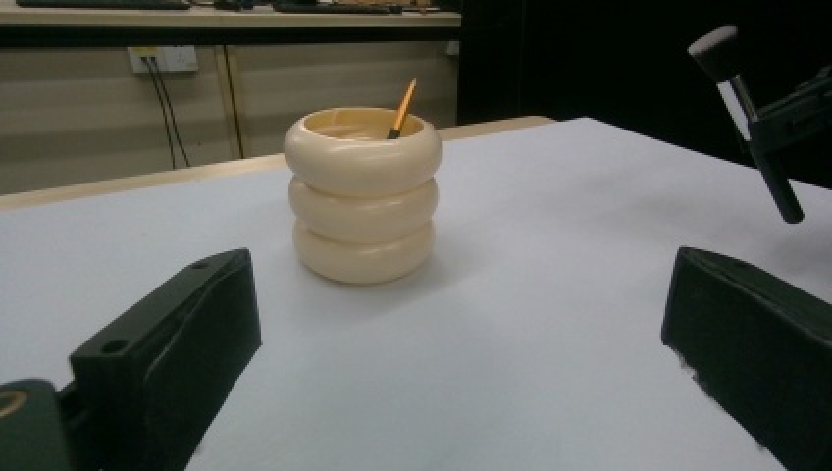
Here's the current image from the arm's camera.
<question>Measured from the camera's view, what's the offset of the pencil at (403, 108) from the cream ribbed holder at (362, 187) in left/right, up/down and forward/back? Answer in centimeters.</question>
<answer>right: 2.3; up: 6.0; forward: 4.7</answer>
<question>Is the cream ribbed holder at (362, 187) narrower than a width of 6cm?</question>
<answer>No</answer>
